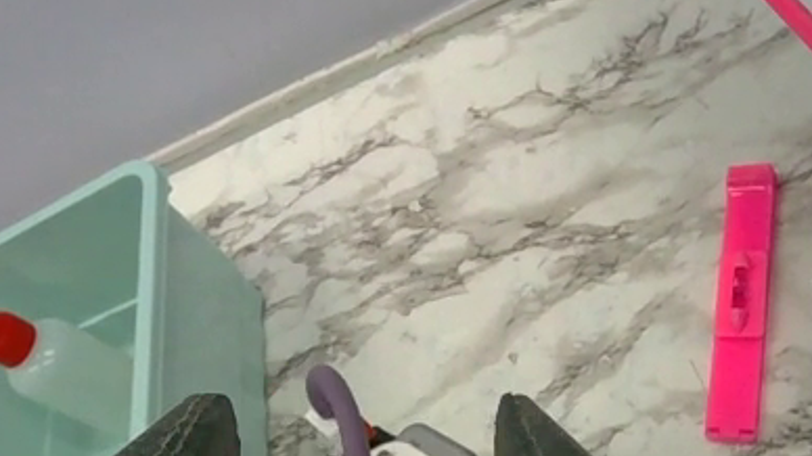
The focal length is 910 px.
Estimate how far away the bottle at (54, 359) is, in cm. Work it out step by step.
Actual size ≈ 6.0 cm
Endpoints: (33, 401), (72, 324)
Size in pixels = √((72 - 33)² + (401 - 324)²) = 86 px
Distance = focal length · actual size / size in pixels = 910 · 6.0 / 86 = 63.5 cm
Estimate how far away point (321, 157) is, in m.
0.722
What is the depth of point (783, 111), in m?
0.528
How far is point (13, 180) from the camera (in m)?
0.864
